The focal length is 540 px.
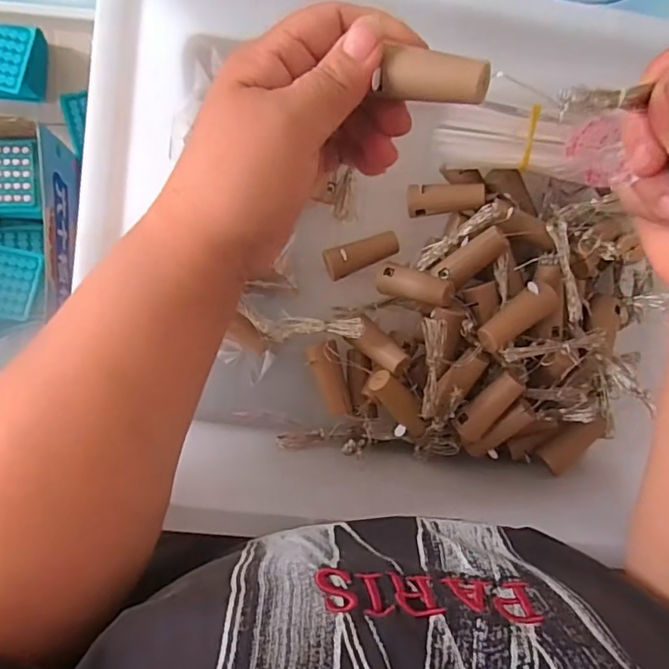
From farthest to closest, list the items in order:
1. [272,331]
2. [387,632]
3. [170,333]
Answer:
[272,331]
[170,333]
[387,632]

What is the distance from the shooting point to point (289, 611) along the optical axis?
0.621 feet

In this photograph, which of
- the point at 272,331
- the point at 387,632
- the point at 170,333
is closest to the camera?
the point at 387,632

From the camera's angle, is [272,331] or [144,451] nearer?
[144,451]

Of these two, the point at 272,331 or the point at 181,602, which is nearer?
the point at 181,602

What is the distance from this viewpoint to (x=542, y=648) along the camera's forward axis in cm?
19.1

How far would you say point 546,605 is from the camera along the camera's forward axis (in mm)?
213

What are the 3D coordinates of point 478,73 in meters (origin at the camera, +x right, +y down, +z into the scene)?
(0.053, -0.097, 0.202)

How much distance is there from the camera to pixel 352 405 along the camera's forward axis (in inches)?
14.57

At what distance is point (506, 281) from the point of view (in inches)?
13.54

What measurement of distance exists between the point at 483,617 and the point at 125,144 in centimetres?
25.7

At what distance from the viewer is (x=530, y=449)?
38.4 cm

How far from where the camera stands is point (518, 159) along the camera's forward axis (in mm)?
333

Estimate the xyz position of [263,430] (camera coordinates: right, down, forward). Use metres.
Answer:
(-0.050, 0.068, 0.385)

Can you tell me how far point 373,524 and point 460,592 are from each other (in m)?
0.059

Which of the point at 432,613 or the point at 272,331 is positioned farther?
the point at 272,331

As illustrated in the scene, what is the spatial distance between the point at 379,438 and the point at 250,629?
0.653ft

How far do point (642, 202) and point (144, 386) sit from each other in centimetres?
22.7

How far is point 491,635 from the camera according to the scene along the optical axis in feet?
0.630

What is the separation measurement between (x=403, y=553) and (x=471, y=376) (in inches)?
5.33

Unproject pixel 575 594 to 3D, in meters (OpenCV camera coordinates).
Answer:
(0.098, 0.106, 0.221)

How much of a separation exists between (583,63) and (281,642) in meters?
0.306

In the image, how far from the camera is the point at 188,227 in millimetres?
201
